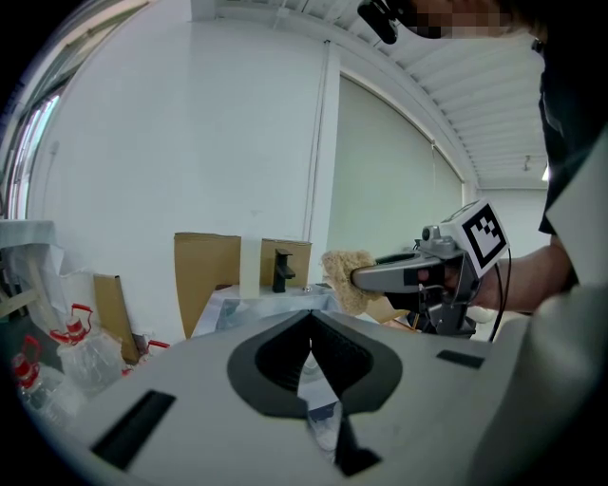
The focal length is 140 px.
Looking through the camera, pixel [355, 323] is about 8.1 cm away.
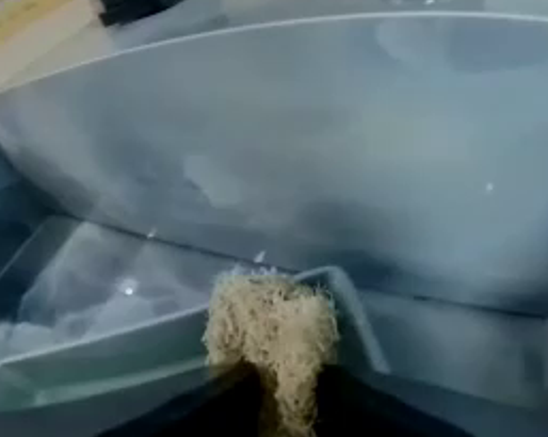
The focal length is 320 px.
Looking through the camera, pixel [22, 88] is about 13.6 cm away.
